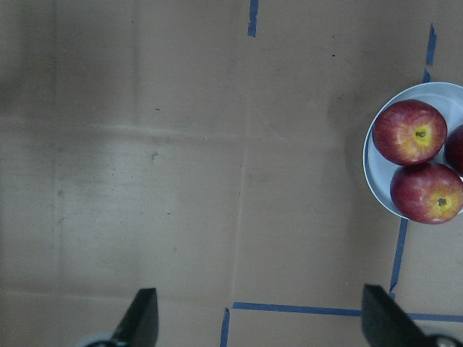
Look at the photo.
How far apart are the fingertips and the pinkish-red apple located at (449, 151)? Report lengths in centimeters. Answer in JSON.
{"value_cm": 39.0}
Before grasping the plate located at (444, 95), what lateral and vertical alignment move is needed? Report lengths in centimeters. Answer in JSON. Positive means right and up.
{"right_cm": 26.6, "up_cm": 12.8}
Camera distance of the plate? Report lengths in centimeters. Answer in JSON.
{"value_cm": 44.1}
